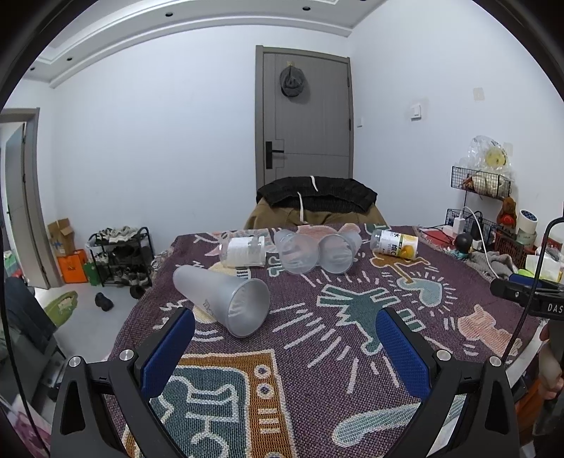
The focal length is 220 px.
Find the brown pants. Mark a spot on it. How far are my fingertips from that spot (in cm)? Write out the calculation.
Where the fingertips would meet: pixel (283, 301), depth: about 13.1 cm
Brown pants: pixel (315, 197), depth: about 85.9 cm
Ahead = object depth - fingertip depth = 85.9 - 13.1 = 72.8 cm
Right of the fingertips: about 12.7 cm
Down from the fingertips: about -22.8 cm
Distance = sqrt(ahead^2 + right^2 + down^2) = sqrt(72.8^2 + 12.7^2 + (-22.8)^2) = 77.3 cm
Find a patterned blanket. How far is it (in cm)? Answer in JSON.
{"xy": [317, 387], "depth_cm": 21.2}
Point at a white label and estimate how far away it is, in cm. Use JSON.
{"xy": [243, 251], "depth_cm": 46.7}
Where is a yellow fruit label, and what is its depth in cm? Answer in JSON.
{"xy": [396, 244], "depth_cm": 50.4}
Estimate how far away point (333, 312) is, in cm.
34.2
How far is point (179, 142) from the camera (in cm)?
149.9
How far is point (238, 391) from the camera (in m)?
0.20
